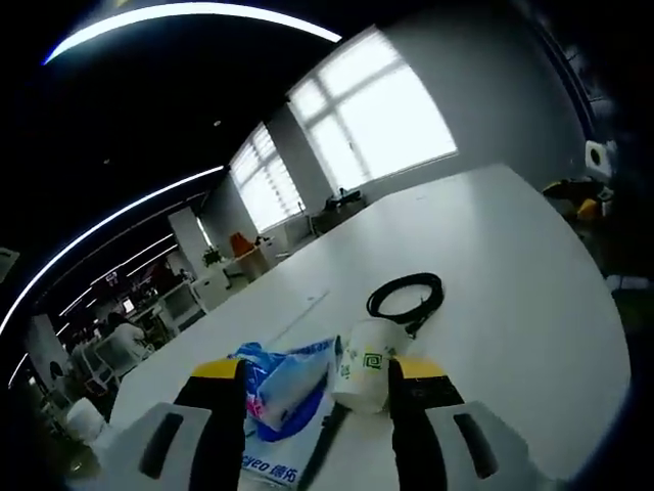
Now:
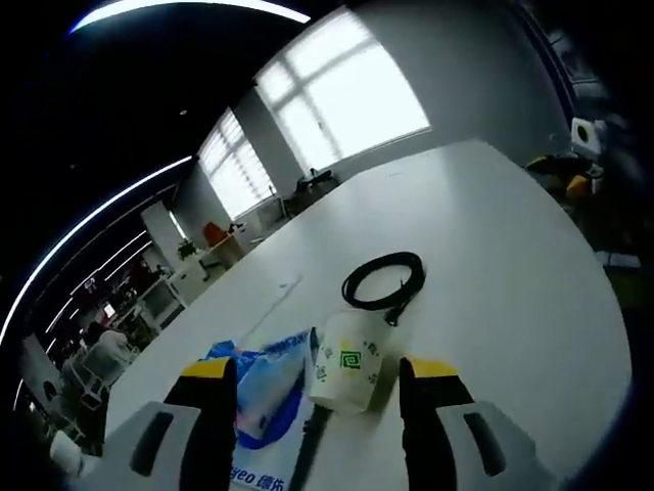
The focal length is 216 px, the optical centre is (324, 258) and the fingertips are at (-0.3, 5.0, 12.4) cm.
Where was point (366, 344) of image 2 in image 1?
[387, 349]
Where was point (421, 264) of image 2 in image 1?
[441, 284]
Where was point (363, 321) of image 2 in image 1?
[385, 330]
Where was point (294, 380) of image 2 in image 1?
[317, 381]
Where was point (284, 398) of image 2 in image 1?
[306, 396]
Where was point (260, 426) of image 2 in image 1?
[280, 419]
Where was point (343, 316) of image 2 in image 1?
[368, 324]
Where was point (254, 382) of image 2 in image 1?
[282, 377]
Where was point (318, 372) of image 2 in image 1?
[342, 371]
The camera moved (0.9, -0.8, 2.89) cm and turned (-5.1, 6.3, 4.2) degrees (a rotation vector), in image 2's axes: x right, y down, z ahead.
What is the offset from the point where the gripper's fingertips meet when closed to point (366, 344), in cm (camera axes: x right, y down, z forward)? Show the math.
Match in image 1: (387, 349)
Lens distortion: too large to triangulate
Depth ≈ 17.3 cm
Right of the camera ≈ 3.7 cm
Down from the camera ≈ 7.4 cm
Offset = (right, down, depth) − fingertips = (3.7, 7.4, 17.3) − (-0.3, 5.0, 12.4) = (4.0, 2.4, 4.9) cm
Between the fingers? no
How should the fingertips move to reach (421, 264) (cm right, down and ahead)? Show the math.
Match in image 1: (441, 284)
Lens distortion: too large to triangulate
Depth ≈ 29.7 cm
Right of the camera ≈ 14.4 cm
Down from the camera ≈ 0.8 cm
Offset = (right, down, depth) − fingertips = (14.4, 0.8, 29.7) − (-0.3, 5.0, 12.4) = (14.7, -4.2, 17.3) cm
Between the fingers? no
